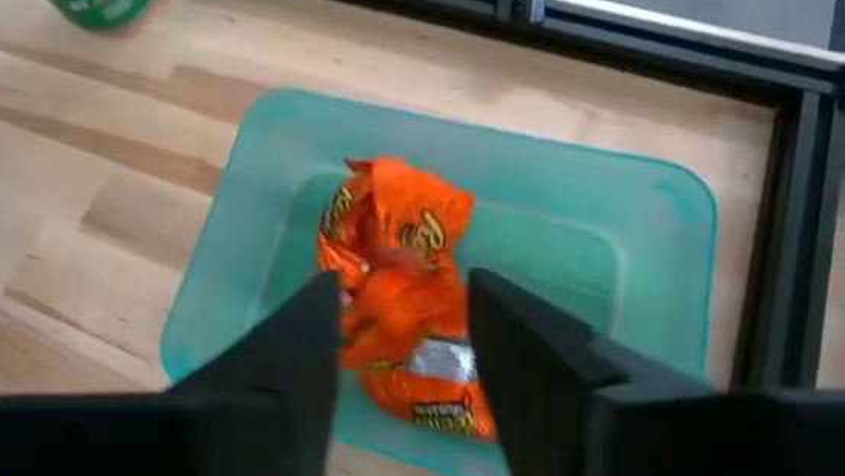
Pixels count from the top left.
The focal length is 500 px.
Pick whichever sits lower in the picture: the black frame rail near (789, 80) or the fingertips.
The fingertips.
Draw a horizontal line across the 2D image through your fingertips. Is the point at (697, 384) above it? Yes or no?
No.
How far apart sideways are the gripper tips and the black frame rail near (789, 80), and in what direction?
0.20 m to the right.
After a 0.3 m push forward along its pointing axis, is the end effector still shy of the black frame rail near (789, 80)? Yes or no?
No.
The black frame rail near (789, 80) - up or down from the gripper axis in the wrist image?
Up.
